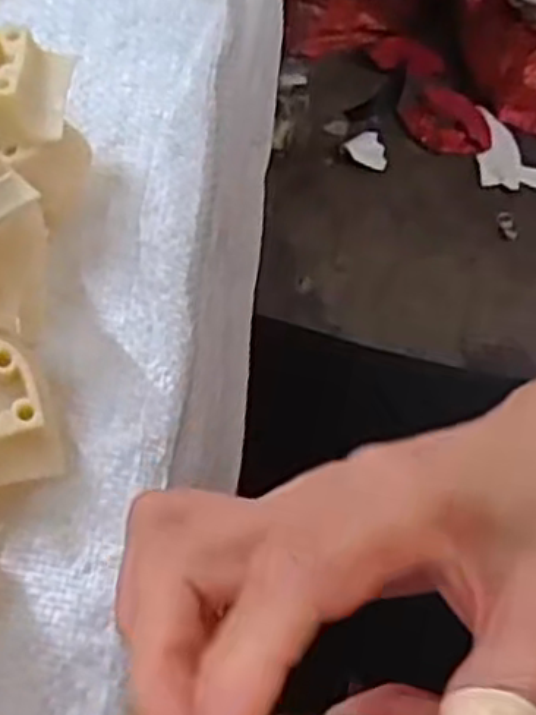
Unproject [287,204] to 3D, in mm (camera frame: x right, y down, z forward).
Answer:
(21, -182, 1177)

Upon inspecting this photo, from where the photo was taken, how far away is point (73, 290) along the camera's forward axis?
303 mm

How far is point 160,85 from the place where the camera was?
1.118 feet

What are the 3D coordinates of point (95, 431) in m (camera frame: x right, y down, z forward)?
(-0.053, 0.023, 0.281)

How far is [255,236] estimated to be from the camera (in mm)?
385

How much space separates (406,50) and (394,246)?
0.292 m

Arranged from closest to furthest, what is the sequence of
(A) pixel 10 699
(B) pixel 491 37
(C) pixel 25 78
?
(A) pixel 10 699 → (C) pixel 25 78 → (B) pixel 491 37

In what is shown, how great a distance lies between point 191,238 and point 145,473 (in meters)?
0.083

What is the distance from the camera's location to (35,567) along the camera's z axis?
26.0 cm

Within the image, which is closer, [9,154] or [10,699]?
[10,699]

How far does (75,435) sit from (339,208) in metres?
0.941

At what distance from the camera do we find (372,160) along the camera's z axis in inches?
47.96

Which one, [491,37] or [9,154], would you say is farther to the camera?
[491,37]

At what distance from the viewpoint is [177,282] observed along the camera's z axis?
0.307 m

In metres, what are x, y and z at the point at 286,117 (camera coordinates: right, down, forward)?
(0.019, -0.297, 1.238)

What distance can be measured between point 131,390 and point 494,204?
3.263 ft

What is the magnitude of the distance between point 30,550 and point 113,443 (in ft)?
0.134

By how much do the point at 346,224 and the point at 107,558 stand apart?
94.9 cm

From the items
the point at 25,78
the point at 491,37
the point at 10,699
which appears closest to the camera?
the point at 10,699

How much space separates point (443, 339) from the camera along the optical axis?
3.741ft

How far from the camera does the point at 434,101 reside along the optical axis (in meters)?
1.266

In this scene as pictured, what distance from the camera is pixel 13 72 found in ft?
0.929
